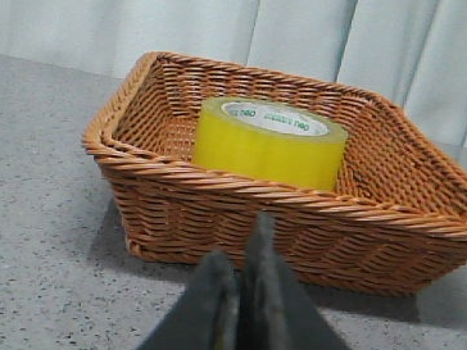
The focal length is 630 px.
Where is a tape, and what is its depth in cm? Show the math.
Position in the image: (266, 140)
Opposite edges: (198, 126), (341, 156)
Span in pixels = sqrt((341 - 198)^2 + (156 - 126)^2) = 146 px
Actual span ≈ 10.4 cm
Distance from the camera = focal length * actual span / span in pixels = 630 * 10.4 / 146 = 44.9 cm
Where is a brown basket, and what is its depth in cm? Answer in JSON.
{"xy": [406, 216], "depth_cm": 31.9}
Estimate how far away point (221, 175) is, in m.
0.314
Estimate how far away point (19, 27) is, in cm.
74.9
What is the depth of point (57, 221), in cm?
37.7
